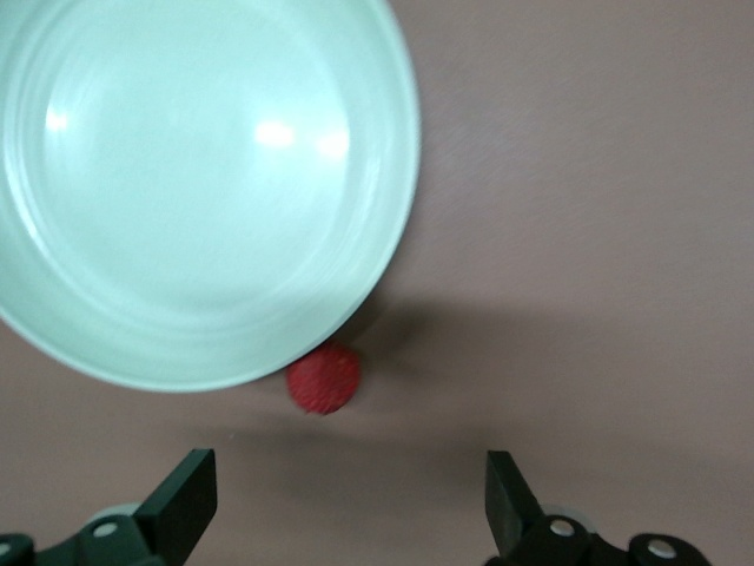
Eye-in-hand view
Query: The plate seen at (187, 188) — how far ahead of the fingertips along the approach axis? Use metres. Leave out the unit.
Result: 0.038
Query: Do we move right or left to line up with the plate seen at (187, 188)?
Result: left
